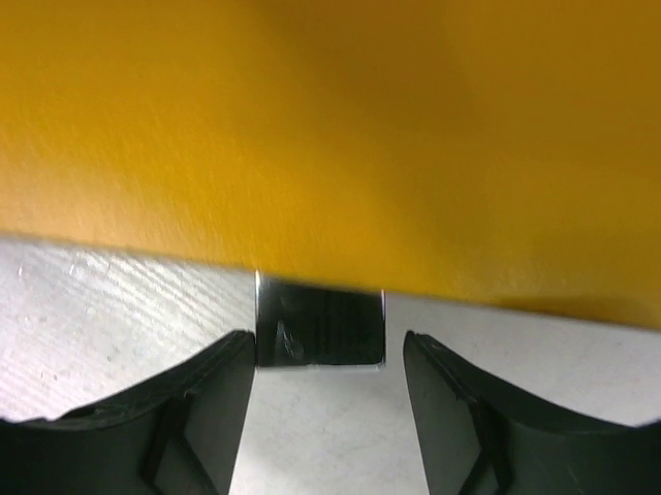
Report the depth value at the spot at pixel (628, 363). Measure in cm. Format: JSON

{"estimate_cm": 20.6}

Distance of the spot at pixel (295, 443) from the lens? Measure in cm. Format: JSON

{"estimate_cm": 19.5}

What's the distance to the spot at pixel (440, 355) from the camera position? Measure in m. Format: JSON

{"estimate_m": 0.089}

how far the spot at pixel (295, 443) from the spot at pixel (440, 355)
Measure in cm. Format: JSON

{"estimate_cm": 13.4}

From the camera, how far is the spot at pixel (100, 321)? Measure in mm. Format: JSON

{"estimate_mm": 184}

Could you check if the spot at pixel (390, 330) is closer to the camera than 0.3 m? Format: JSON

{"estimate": true}

